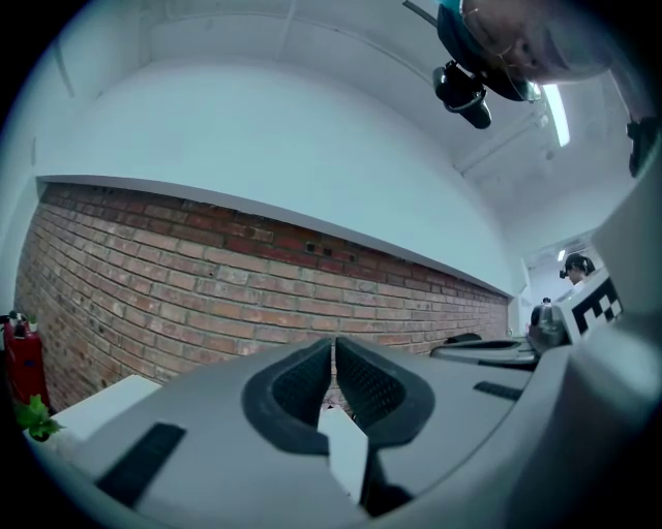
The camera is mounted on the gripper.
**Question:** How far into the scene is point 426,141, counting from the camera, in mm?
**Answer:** Roughly 1251 millimetres.

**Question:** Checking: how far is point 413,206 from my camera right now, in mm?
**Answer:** The camera is 748 millimetres from point 413,206.

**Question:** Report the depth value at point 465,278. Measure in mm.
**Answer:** I'd say 920 millimetres.

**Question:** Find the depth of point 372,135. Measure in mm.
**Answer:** 813 millimetres, roughly.

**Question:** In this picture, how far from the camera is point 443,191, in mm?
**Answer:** Close to 1006 millimetres.

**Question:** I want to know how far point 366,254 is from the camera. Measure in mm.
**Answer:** 706 millimetres, roughly.

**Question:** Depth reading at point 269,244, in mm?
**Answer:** About 551 millimetres.

